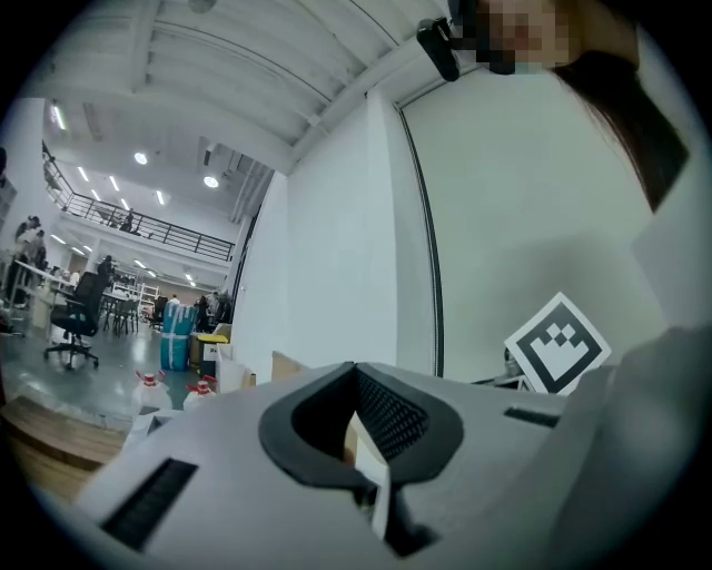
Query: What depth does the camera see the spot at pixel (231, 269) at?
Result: 516.2 cm
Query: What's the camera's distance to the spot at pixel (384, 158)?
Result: 49.3 cm
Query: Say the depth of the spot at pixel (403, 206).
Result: 47.3 cm
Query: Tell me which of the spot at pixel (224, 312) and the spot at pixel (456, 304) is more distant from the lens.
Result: the spot at pixel (224, 312)
